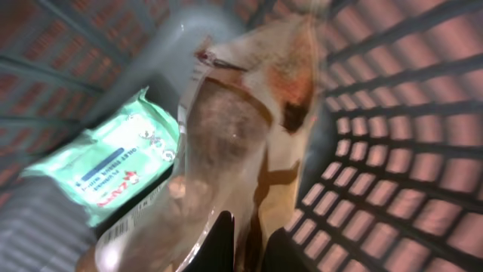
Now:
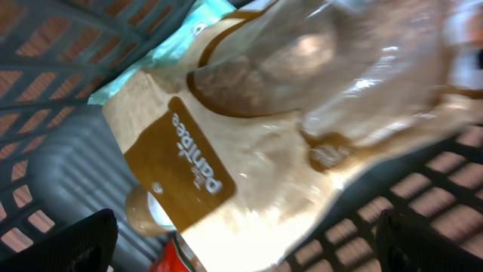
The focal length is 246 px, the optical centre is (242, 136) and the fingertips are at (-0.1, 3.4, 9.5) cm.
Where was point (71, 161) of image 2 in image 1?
[12, 244]
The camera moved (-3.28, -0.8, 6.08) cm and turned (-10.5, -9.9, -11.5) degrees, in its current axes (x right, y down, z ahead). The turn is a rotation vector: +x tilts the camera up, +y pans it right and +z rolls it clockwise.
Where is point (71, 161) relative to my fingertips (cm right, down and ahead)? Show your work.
In image 1: (12, 244)
Lens distortion: small
With the camera's turn undone = (12, 244) rotated by (10.5, 9.9, 11.5) degrees = (79, 149)
Shift in y = 149 - 161 = -12 px
Pixels from centre = 149 - 136 = 13 px
Depth = (focal length * move down - pixels from centre * move ahead) / shift = (246 * (-0.8) - 13 * 6.08) / (-12) = (-196.8 - 79.04) / (-12) = -275.84 / (-12) = 23.0 cm
Right of the camera ≈ -16.2 cm
Down from the camera ≈ 2.3 cm
From the fingertips = (right, down, depth) - fingertips = (-16.2, 2.3, 23.0) - (-0.1, 3.4, 9.5) = (-16.1, -1.1, 13.5) cm
Between the fingers? no
